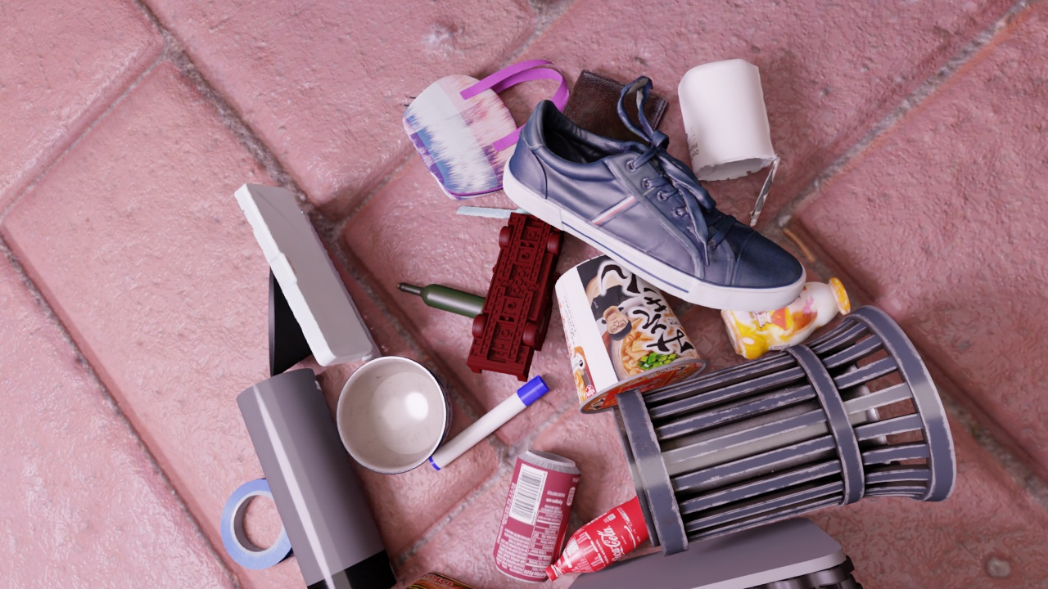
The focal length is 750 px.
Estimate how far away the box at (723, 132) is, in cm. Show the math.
Endpoints: (712, 62), (750, 226)
Physical size ~ 16.1 cm
Apparent size = sqrt((750 - 712)**2 + (226 - 62)**2) = 168 px
Distance = focal length * physical size / apparent size = 750 * 16.1 / 168 = 71.9 cm
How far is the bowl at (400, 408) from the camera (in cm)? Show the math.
Endpoints: (392, 356), (392, 474)
Physical size ~ 12.0 cm
Apparent size = 474 - 356 = 118 px
Distance = focal length * physical size / apparent size = 750 * 12.0 / 118 = 76.3 cm
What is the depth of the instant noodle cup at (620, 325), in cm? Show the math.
Endpoints: (593, 258), (643, 391)
Physical size ~ 13.4 cm
Apparent size = sqrt((643 - 593)**2 + (391 - 258)**2) = 142 px
Distance = focal length * physical size / apparent size = 750 * 13.4 / 142 = 70.8 cm
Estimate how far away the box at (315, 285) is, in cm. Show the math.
Endpoints: (261, 184), (350, 363)
Physical size ~ 20.2 cm
Apparent size = sqrt((350 - 261)**2 + (363 - 184)**2) = 200 px
Distance = focal length * physical size / apparent size = 750 * 20.2 / 200 = 75.8 cm
